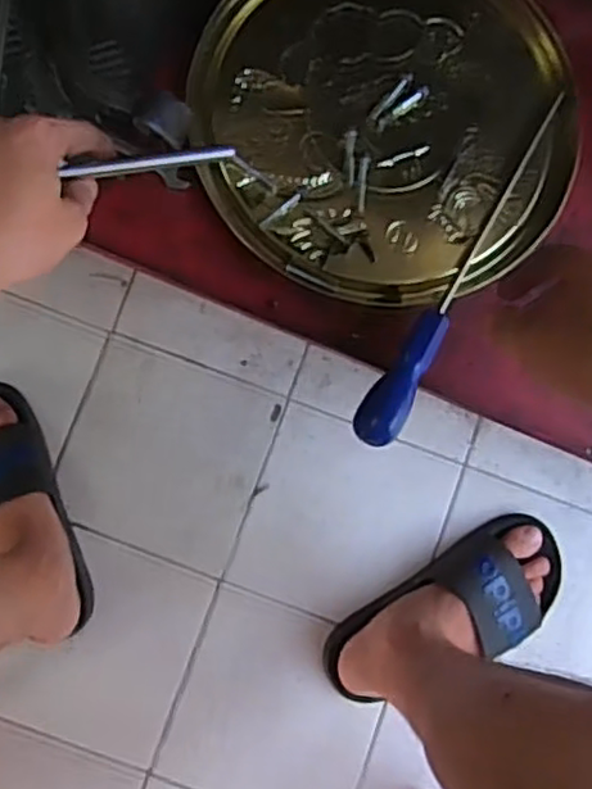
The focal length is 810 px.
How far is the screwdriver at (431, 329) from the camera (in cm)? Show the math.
Opposite edges: (558, 94), (379, 448)
Physical span across the view ≈ 25.9 cm
Apparent span = √((558 - 379)² + (448 - 94)²) = 397 px
Distance from the camera = focal length × physical span / apparent span = 810 × 25.9 / 397 = 52.8 cm
